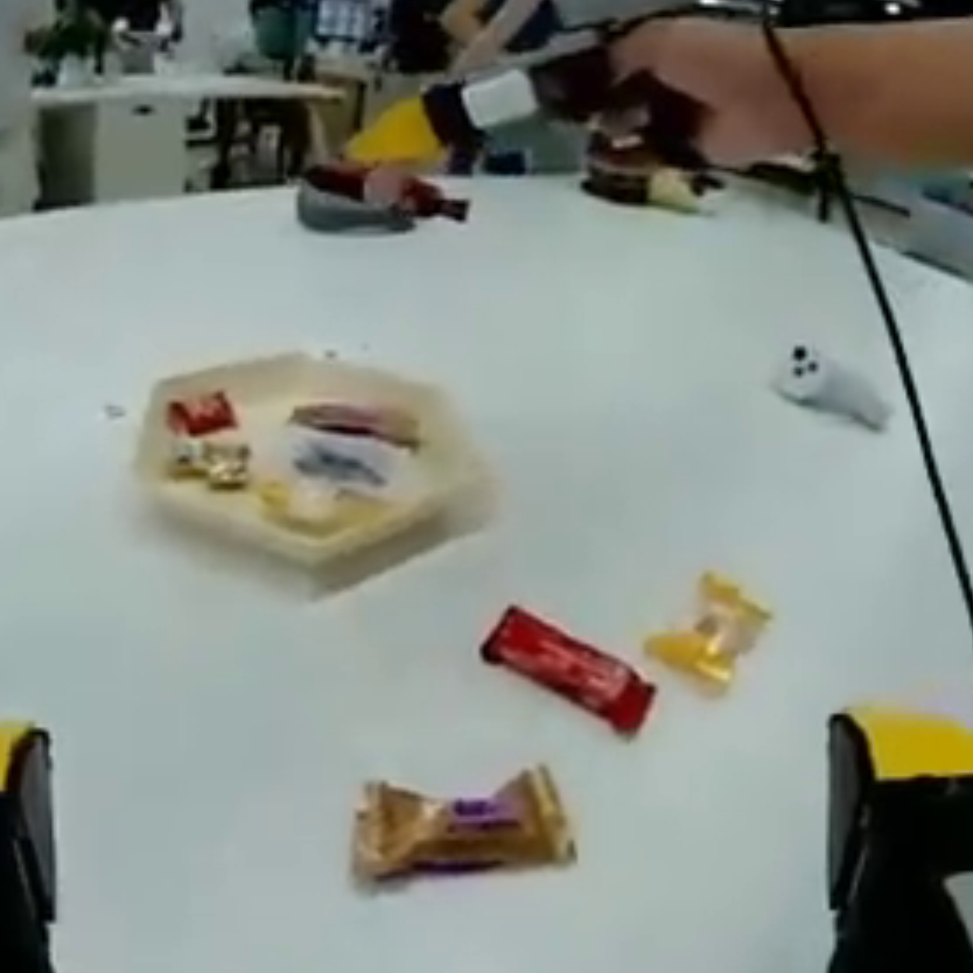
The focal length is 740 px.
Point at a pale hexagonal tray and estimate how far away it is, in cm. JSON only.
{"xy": [442, 488], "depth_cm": 42.7}
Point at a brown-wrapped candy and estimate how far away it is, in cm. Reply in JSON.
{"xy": [411, 834], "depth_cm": 22.7}
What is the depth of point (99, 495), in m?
0.405
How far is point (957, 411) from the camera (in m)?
0.708
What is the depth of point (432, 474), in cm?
45.4
